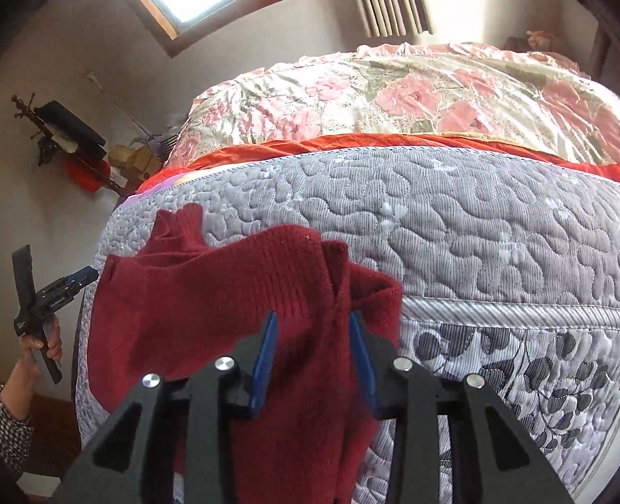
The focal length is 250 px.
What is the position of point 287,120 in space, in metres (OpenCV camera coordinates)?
(-0.071, -0.417, 0.708)

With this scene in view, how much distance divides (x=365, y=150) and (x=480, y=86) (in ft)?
2.10

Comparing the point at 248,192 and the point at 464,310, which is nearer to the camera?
the point at 464,310

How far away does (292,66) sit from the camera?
83.8 centimetres

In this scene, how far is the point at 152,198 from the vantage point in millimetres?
409

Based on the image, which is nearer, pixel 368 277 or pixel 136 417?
pixel 136 417

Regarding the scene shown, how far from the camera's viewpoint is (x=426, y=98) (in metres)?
0.54

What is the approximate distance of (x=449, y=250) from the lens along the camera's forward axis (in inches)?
5.78

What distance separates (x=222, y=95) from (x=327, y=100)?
0.58m

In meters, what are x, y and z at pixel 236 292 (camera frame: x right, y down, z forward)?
(-0.054, 0.030, 0.175)

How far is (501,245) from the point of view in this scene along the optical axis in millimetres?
127

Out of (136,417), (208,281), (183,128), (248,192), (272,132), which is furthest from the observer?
(183,128)

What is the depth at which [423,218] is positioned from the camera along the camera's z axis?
0.517 feet

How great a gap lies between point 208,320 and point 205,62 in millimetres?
1946

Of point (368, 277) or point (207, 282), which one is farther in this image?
point (207, 282)

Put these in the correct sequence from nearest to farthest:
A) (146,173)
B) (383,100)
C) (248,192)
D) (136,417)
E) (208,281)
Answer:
(136,417), (208,281), (248,192), (383,100), (146,173)

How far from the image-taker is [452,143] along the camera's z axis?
44.2 cm

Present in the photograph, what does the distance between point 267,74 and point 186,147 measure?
0.47 m

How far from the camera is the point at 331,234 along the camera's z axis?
0.19m

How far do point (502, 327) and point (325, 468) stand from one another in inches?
5.33

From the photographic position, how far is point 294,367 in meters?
0.13

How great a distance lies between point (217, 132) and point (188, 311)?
0.85 m

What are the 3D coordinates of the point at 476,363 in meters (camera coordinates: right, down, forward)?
(0.104, 0.069, 0.118)
